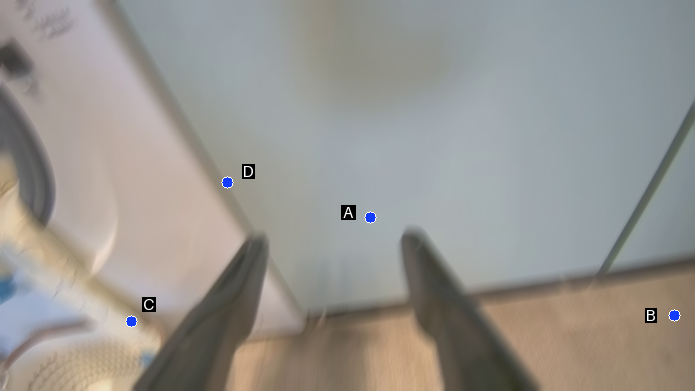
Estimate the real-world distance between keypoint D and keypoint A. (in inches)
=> My estimate is 5.7in.
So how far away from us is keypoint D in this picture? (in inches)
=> Close to 11.5in.
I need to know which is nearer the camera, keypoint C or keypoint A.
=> Keypoint A is closer.
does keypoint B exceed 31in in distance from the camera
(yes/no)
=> No.
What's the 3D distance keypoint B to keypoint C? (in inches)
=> About 30.3in.
